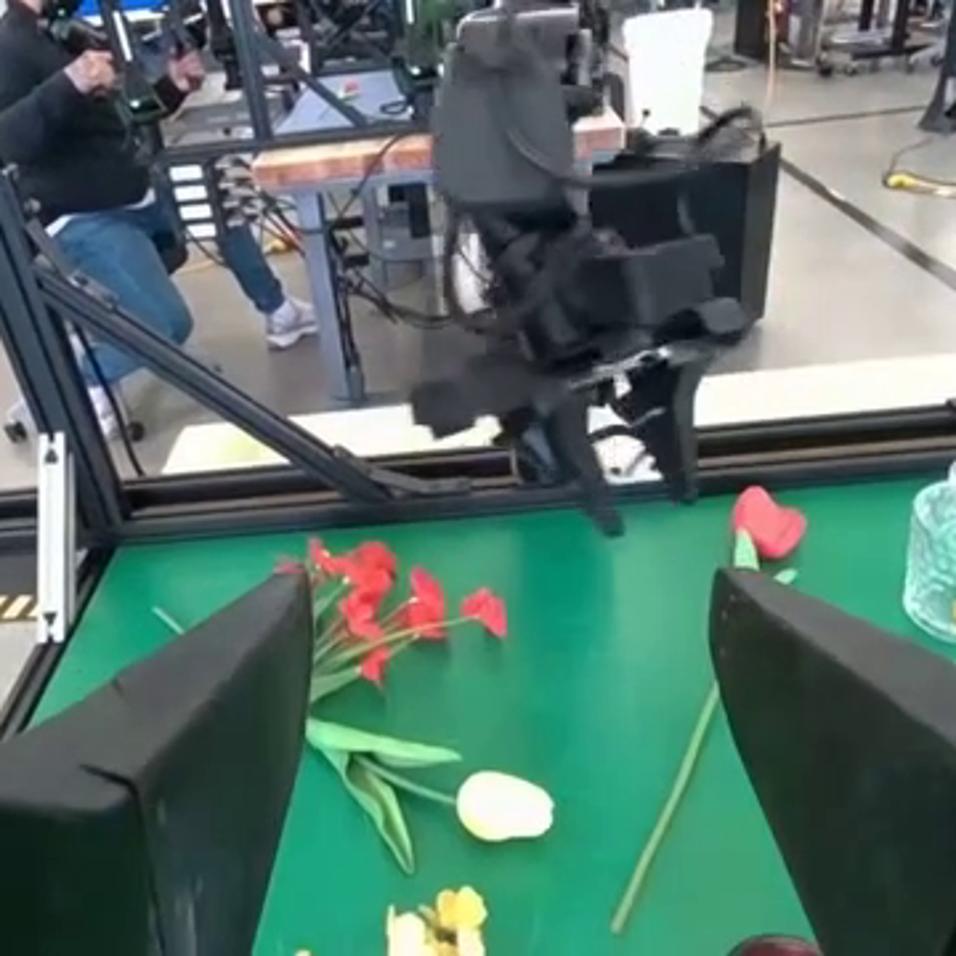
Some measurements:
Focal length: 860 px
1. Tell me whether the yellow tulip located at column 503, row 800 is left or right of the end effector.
right
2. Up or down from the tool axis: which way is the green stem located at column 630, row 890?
down
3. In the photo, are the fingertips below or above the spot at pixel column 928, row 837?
above
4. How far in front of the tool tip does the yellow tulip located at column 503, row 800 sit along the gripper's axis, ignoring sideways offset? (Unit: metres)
0.250m
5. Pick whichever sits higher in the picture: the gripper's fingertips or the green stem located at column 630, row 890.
the gripper's fingertips
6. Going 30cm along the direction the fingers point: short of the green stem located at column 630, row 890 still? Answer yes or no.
no
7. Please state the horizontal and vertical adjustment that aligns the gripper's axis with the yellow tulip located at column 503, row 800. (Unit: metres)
right: 0.033m and down: 0.252m
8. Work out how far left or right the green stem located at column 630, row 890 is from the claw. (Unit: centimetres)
right: 9.1cm
